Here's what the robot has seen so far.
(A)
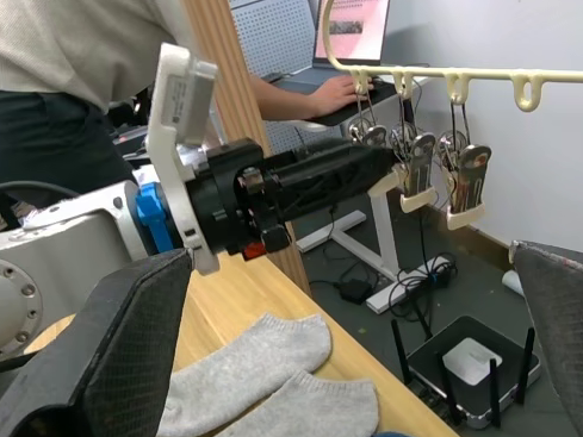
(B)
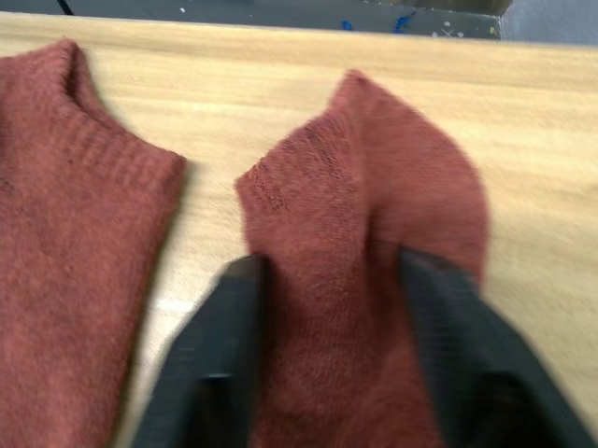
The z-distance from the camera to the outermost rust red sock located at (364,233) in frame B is 0.10 m.
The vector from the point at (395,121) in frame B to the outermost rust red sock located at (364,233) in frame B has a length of 0.04 m.
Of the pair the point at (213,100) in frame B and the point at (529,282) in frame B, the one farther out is the point at (213,100) in frame B.
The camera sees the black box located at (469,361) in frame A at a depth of 1.05 m.
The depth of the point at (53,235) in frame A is 0.23 m.
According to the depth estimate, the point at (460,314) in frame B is 0.07 m from the camera.
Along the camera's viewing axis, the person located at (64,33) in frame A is 0.81 m out.
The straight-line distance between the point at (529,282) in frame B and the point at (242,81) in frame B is 0.11 m.
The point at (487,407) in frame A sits 0.97 m from the camera.
